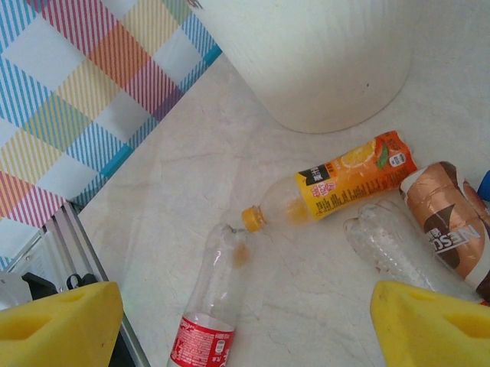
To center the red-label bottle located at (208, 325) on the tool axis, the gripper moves 3.9 cm left and 21.3 cm down.
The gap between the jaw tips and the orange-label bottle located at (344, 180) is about 26.1 cm.
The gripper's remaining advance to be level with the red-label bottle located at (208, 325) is 16.0 cm.
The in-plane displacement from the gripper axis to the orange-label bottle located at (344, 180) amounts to 11.0 cm right and 6.7 cm down.
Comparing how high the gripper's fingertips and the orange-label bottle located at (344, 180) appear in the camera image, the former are lower.
